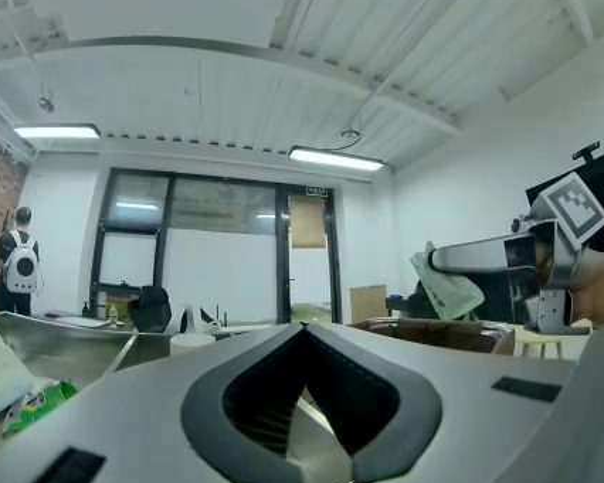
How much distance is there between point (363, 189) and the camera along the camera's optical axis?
365.5cm

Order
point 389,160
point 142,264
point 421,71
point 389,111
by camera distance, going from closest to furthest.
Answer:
point 421,71 < point 389,111 < point 142,264 < point 389,160

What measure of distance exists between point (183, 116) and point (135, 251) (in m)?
1.851

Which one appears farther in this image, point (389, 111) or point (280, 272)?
point (280, 272)

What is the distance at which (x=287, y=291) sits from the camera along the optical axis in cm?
306.3

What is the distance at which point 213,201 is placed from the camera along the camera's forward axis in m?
2.955

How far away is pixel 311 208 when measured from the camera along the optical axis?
344.6 centimetres

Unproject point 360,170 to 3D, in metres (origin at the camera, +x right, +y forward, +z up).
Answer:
(1.043, 3.557, 1.245)

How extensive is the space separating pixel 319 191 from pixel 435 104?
86.15 inches

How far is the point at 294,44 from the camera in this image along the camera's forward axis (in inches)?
52.83

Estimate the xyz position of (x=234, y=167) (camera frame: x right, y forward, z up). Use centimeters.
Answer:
(-99.3, 293.4, 106.5)

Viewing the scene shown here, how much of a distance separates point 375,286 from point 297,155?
89.21 inches

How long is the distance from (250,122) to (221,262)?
187.8cm

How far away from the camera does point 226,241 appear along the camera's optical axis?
9.650ft

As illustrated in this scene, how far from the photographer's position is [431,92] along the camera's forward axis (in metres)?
1.820

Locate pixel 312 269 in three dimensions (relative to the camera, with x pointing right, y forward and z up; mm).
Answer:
(161, 3265, -436)

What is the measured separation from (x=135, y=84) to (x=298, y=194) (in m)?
2.636

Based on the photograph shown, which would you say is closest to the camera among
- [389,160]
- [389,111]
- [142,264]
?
[389,111]

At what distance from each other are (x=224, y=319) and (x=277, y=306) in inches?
29.01

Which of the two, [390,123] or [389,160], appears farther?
[389,160]

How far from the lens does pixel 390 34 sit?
3.966 ft

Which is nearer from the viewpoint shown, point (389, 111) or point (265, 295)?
point (389, 111)

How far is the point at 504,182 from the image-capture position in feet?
5.815
